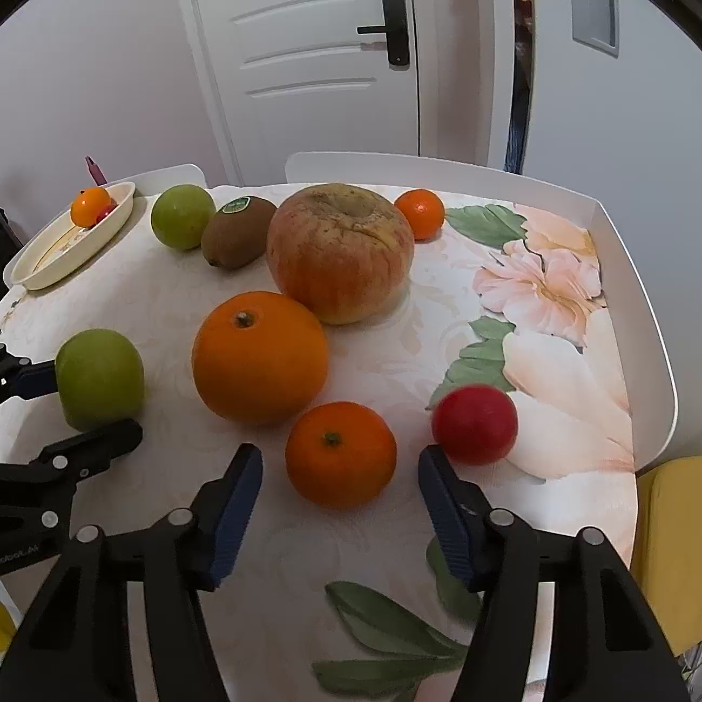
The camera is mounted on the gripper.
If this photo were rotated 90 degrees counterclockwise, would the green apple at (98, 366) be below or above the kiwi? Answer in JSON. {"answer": "below"}
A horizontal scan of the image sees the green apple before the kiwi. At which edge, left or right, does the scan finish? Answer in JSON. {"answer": "right"}
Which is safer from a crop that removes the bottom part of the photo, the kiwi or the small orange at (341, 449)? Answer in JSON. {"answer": "the kiwi"}
